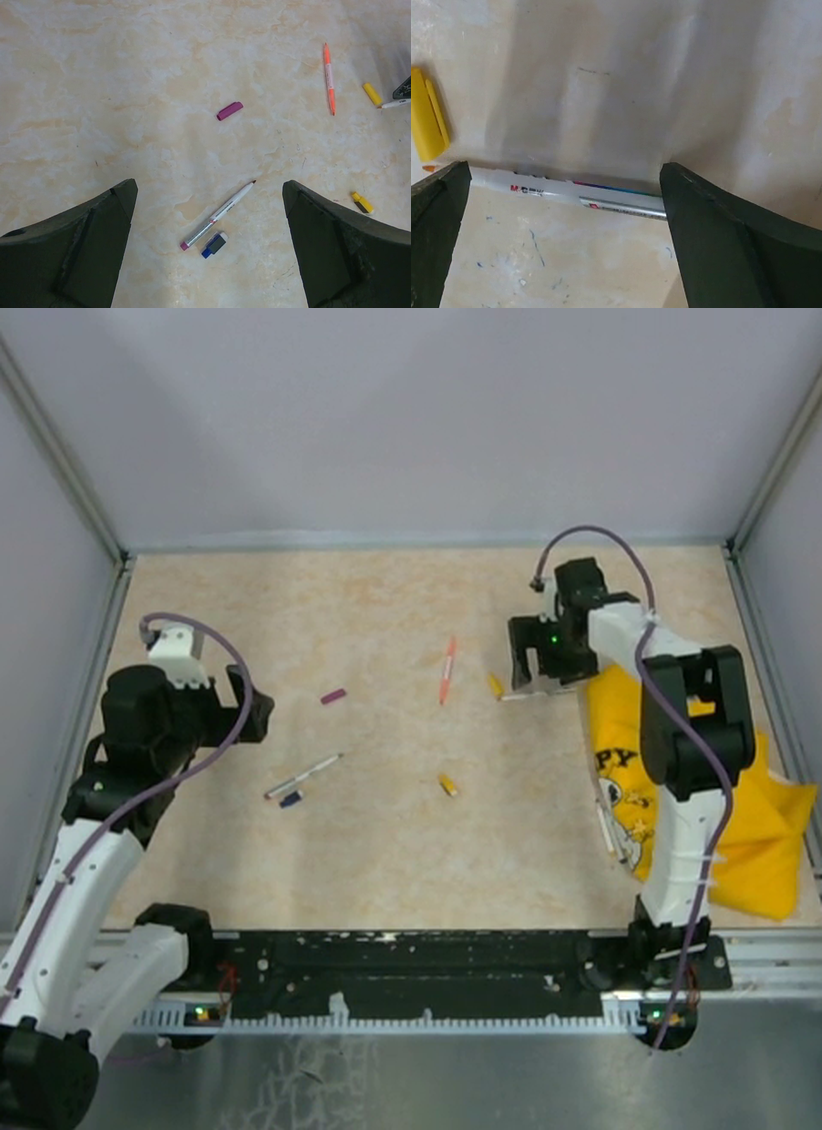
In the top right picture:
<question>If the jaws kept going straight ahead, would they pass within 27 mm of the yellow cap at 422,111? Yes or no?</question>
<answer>No</answer>
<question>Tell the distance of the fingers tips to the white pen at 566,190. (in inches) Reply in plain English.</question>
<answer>The distance separating the white pen at 566,190 from the fingertips is 0.7 in.</answer>
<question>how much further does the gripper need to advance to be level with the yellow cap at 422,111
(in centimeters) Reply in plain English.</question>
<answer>Along the gripper's pointing direction, the yellow cap at 422,111 lies ahead of the fingertips by 2.0 cm.</answer>
